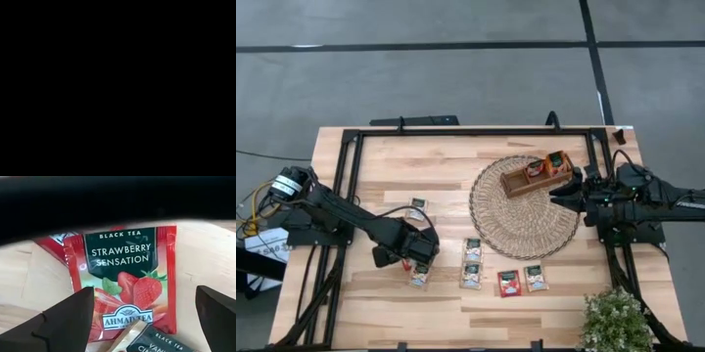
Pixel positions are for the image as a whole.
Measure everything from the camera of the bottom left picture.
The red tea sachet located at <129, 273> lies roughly 3.1 cm from the fingertips.
